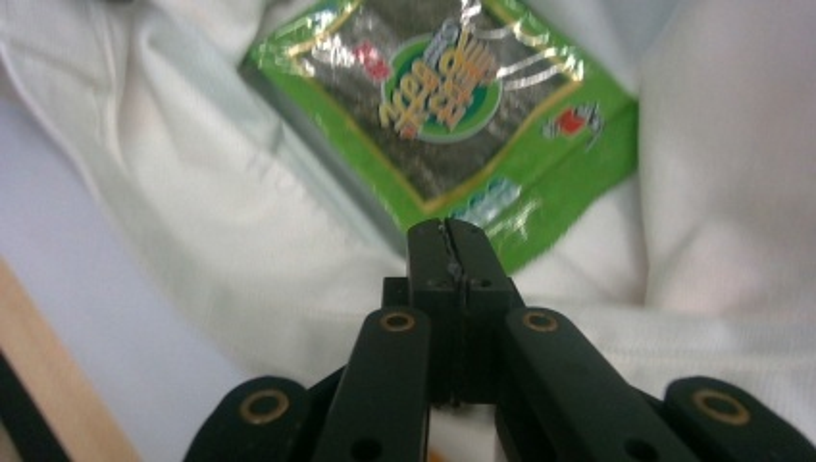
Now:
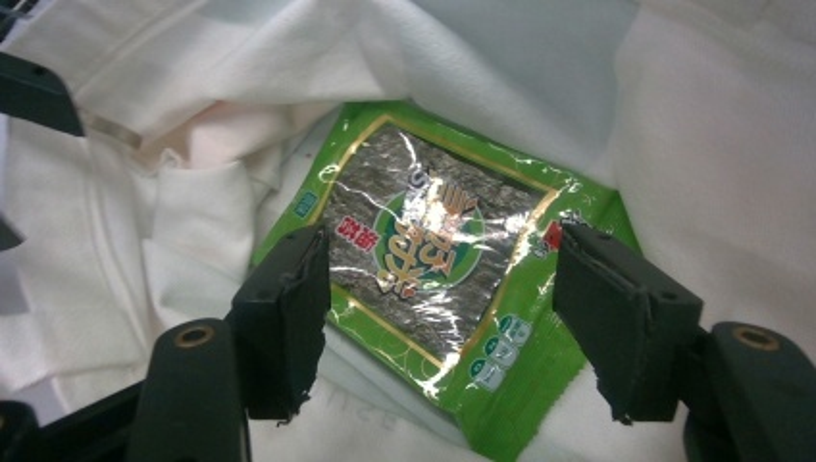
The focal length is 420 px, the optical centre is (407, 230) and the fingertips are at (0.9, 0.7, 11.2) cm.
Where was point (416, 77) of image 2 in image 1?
out of view
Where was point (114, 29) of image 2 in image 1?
out of view
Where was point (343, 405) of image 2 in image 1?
[303, 198]
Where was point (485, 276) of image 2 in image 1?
[488, 138]
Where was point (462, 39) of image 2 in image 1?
out of view
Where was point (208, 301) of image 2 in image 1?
[200, 67]
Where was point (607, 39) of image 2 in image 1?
out of view
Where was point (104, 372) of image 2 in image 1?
[63, 72]
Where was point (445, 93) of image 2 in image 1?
out of view
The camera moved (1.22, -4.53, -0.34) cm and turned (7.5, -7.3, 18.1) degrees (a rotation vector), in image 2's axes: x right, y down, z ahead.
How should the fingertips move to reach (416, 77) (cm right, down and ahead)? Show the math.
Match in image 1: out of view, so can't triangulate
Depth by eye ≈ 18.1 cm
Right of the camera = (x − centre x) × depth ÷ focal length = (416 − 407) × 18.1 ÷ 420 = 0.4 cm
Down from the camera = (y − centre y) × depth ÷ focal length = (77 − 230) × 18.1 ÷ 420 = -6.6 cm
From the fingertips = (right, down, depth) − fingertips = (0.4, -6.6, 18.1) − (0.9, 0.7, 11.2) = (-0.5, -7.3, 6.9) cm
Between the fingers? no
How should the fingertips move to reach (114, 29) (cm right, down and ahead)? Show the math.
Match in image 1: out of view, so can't triangulate
Depth by eye ≈ 18.0 cm
Right of the camera ≈ -12.7 cm
Down from the camera ≈ -8.7 cm
From the fingertips = (right, down, depth) − fingertips = (-12.7, -8.7, 18.0) − (0.9, 0.7, 11.2) = (-13.6, -9.4, 6.8) cm
Between the fingers? no
